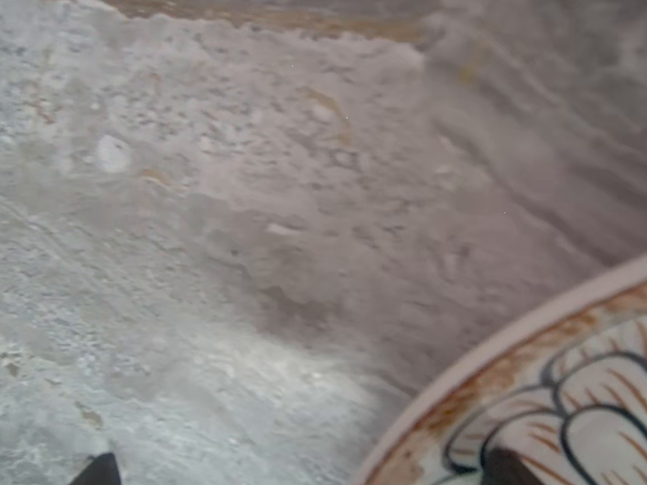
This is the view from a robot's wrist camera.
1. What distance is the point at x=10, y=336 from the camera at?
Around 5.9 inches.
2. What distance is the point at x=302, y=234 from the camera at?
Around 4.5 inches.
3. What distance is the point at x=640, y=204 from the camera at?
Around 3.8 inches.
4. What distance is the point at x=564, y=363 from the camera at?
Around 4.0 inches.
